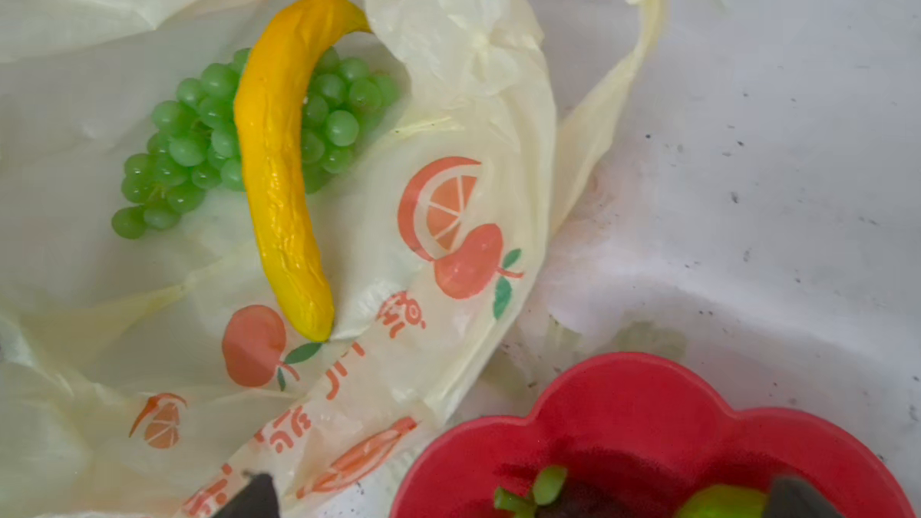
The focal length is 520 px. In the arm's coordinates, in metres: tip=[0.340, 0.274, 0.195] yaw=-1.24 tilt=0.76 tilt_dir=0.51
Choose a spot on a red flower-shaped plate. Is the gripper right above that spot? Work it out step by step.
Red flower-shaped plate: at (627, 420)
Where the gripper would land: (573, 426)
Offset right in the picture ≈ 0.024 m
Offset up in the picture ≈ 0.001 m
Picture right, in the arm's axes = (cos(yaw), sin(yaw)) = (cos(-1.24), sin(-1.24)) = (0.325, -0.946)
Picture up, in the arm's axes = (-sin(yaw), cos(yaw)) = (0.946, 0.325)
Move = offset right × picture right + offset up × picture up = 0.024 × (0.325, -0.946) + 0.001 × (0.946, 0.325) = (0.009, -0.022) m
New position = tip + move = (0.340, 0.274) + (0.009, -0.022) = (0.349, 0.252) m
Length of the move = √(0.009² + (-0.022)²) = 0.024 m
Lined up (within 0.02 m)? 0.024 ≥ 0.02, so no
